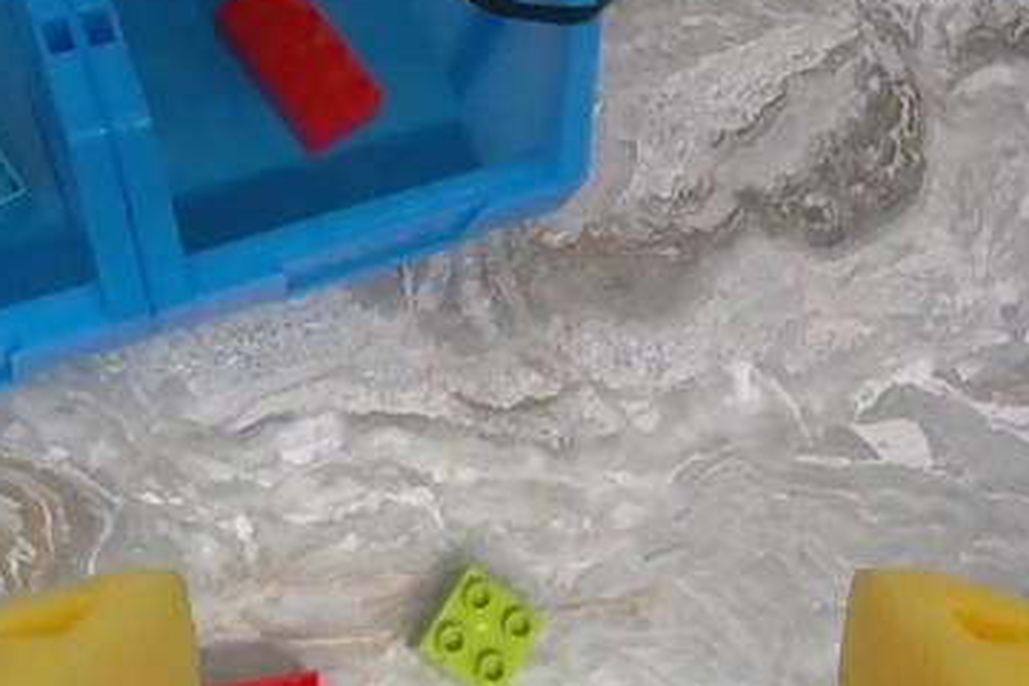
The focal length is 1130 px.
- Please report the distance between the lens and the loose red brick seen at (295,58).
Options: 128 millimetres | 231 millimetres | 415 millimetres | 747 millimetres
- 415 millimetres
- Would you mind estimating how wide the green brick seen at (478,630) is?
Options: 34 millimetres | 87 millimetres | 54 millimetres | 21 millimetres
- 34 millimetres
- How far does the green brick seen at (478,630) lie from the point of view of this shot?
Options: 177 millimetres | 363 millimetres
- 363 millimetres
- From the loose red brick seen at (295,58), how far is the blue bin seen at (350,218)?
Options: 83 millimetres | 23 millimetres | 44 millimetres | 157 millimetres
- 83 millimetres
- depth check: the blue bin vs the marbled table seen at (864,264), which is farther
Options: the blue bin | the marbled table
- the marbled table
